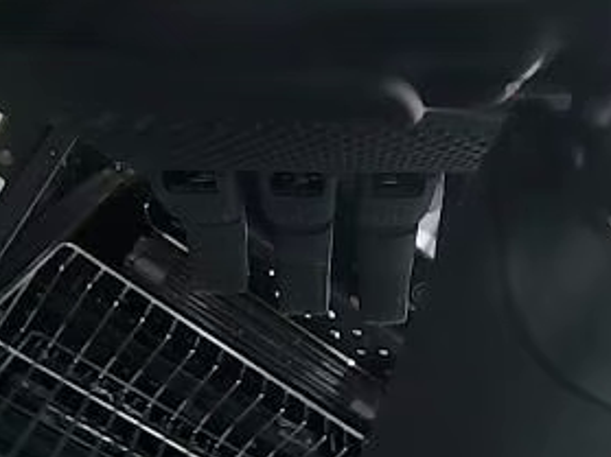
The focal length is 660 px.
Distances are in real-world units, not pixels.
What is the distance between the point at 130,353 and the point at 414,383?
0.44 metres

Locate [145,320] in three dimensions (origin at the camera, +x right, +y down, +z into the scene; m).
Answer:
(-0.113, 0.067, 0.481)

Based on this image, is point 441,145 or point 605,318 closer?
point 605,318

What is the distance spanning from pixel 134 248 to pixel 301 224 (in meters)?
0.33

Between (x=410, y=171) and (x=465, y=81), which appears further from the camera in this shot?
(x=410, y=171)

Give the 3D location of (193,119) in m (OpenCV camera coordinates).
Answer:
(-0.011, -0.010, 0.066)

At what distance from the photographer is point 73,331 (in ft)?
1.56

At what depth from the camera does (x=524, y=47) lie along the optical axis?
0.05m

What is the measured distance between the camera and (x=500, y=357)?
2.49 inches

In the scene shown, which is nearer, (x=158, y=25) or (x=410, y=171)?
(x=158, y=25)

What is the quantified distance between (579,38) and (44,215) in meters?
0.43

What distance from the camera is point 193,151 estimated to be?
0.09 m

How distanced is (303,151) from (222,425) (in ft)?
1.52

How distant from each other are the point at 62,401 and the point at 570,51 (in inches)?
19.72

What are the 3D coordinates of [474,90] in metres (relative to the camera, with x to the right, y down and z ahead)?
(0.015, -0.013, 0.060)

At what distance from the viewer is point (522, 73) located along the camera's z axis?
57 millimetres

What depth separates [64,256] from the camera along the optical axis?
1.490ft

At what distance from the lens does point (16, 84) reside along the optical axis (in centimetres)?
6.3

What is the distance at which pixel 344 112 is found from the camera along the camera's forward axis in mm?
63

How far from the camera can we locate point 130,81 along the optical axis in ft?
0.20
